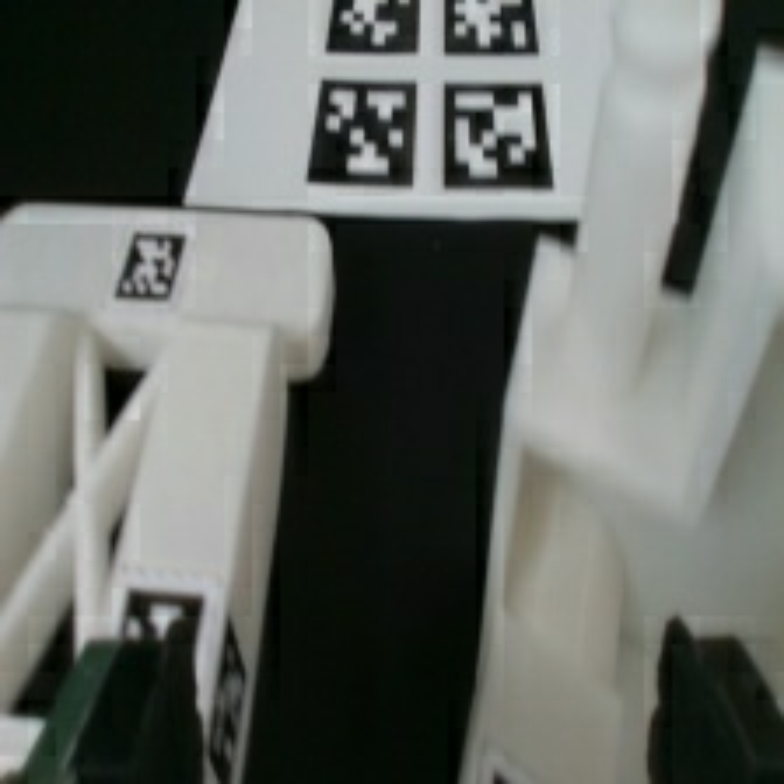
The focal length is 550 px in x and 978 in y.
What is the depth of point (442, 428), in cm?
19.3
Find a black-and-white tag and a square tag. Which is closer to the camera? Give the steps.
Black-and-white tag: pixel (152, 267), depth ≈ 19.5 cm
Square tag: pixel (362, 134), depth ≈ 26.0 cm
Depths: 19.5 < 26.0
Answer: black-and-white tag
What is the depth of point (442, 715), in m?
0.155
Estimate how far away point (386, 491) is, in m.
0.184
